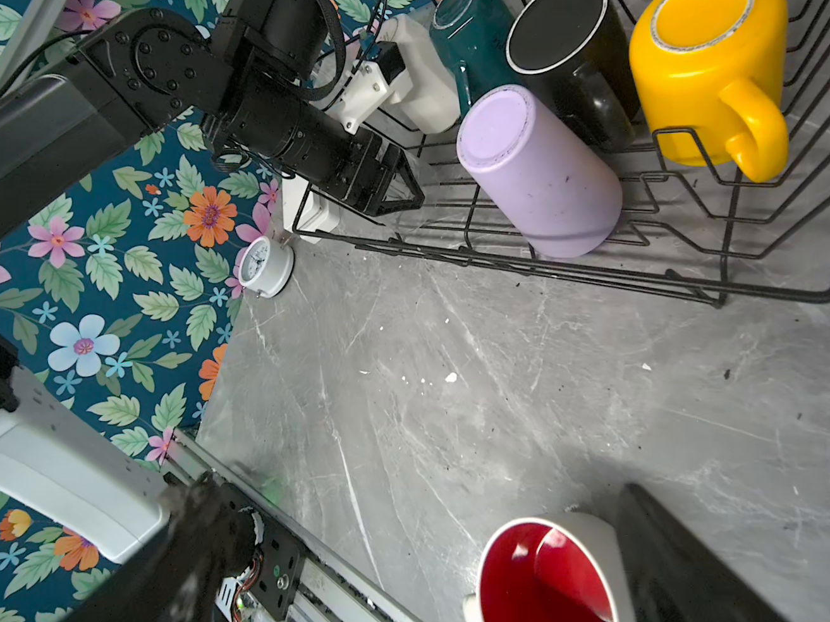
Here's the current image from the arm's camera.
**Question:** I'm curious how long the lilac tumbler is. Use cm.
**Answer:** 14 cm

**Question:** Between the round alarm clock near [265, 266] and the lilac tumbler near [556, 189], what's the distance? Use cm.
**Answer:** 49 cm

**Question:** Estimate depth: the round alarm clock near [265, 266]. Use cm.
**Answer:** 65 cm

